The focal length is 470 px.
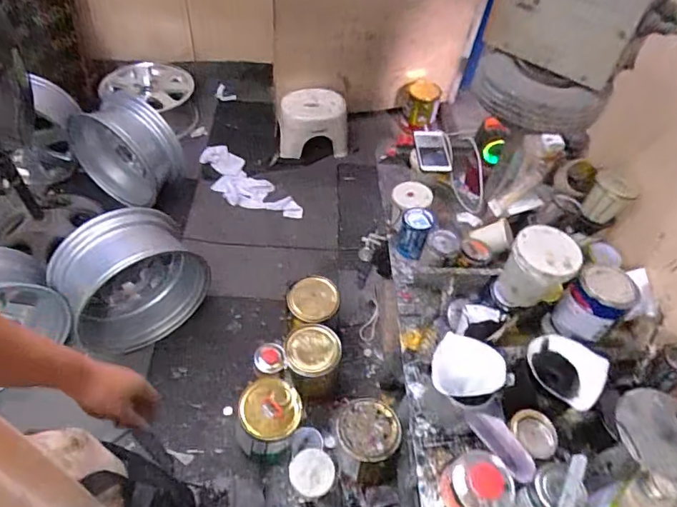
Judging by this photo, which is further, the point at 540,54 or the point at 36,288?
the point at 36,288

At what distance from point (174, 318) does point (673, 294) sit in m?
1.35

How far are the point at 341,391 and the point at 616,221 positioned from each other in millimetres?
924

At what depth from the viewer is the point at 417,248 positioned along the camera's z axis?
1070 millimetres

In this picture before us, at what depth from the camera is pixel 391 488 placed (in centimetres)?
127.9

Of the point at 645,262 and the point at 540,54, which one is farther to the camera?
the point at 645,262

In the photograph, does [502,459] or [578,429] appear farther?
[578,429]

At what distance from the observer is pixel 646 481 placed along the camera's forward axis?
0.67 m

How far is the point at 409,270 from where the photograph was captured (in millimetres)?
1095

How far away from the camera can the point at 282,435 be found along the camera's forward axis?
3.876 feet

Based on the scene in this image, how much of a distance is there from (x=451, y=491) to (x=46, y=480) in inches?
26.13

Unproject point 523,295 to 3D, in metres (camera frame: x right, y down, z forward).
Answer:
(0.349, 0.081, 0.903)

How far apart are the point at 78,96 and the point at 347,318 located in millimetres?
1532

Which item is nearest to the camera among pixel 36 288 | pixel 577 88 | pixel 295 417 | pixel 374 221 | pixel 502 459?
pixel 502 459

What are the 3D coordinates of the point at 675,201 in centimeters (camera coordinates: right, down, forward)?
(68.6, -10.5, 98.3)

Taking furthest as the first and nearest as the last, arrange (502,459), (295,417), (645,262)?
1. (295,417)
2. (645,262)
3. (502,459)

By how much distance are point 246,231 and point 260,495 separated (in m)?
1.00

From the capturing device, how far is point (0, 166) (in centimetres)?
150.7

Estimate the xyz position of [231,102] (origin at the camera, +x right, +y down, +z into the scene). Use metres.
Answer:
(-0.586, -0.828, 2.573)

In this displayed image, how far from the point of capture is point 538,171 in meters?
1.22

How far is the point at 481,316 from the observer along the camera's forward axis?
0.98m

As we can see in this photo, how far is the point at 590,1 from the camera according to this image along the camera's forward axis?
32.14 inches

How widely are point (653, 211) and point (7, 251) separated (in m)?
1.64
